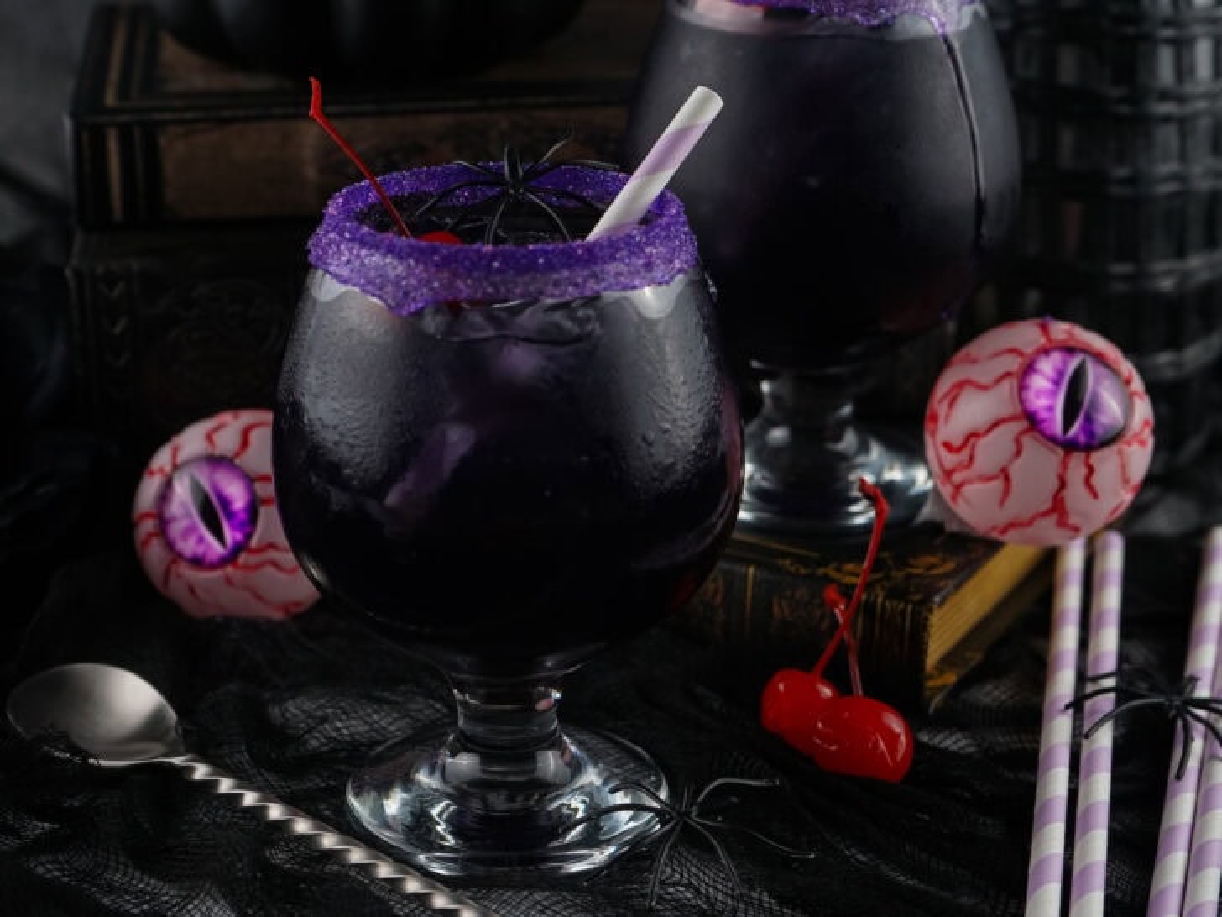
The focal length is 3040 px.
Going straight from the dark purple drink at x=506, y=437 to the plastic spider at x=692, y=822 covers 10 cm.
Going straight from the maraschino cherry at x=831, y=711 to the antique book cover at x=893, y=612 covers 4 cm.
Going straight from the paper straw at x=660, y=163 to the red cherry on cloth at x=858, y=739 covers 14 cm.
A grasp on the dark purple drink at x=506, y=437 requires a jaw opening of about 10 cm.
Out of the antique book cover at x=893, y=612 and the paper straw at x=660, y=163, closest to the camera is the paper straw.
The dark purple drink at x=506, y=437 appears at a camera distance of 56 cm.
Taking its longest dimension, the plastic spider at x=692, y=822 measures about 5 cm.
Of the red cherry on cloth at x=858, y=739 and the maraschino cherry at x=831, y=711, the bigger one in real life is the maraschino cherry.
